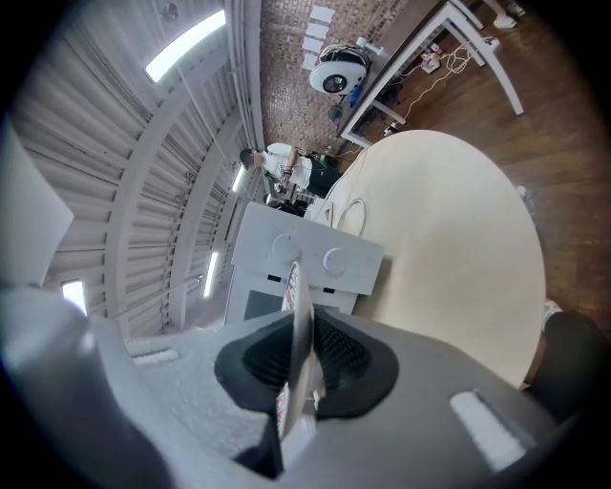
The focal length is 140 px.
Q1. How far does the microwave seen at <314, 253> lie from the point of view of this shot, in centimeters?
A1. 20.7 centimeters or so.

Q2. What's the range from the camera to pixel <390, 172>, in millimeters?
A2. Close to 296 millimeters.

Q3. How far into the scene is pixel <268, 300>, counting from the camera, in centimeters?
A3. Pixel <268, 300> sits about 22.3 centimeters away.

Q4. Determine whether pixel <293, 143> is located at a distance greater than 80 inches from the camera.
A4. yes

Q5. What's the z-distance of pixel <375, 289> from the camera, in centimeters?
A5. 25.1 centimeters, roughly.

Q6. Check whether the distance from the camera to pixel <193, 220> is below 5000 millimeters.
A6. yes

